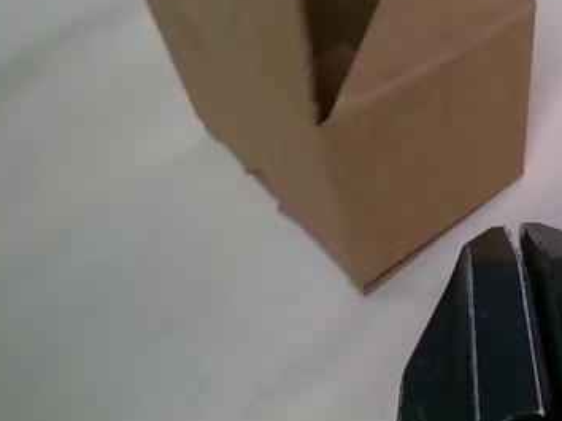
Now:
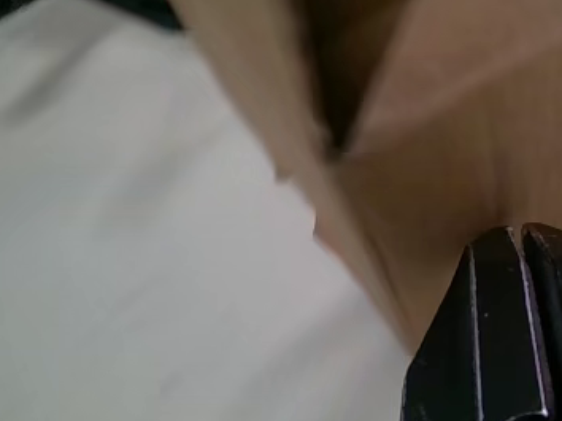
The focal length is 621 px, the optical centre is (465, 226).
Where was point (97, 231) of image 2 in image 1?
[109, 229]
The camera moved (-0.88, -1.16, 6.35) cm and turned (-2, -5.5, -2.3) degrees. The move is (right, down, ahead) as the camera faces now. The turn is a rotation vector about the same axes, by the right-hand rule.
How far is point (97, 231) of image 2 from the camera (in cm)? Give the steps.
Same point in image 1: (109, 229)
Lens distortion: small
With the camera's turn undone = (109, 229) rotated by (2, 5.5, 2.3) degrees = (185, 195)
Parallax in x = 185 − 97 = 88 px
Pixels from centre = 185 − 465 = -280 px
Depth = (focal length × move right − pixels from centre × move ahead) ÷ parallax = (621 × (-0.88) − (-280) × 6.35) ÷ 88 = (-546.48 − (-1778)) ÷ 88 = 1231.52 ÷ 88 = 14.0 cm
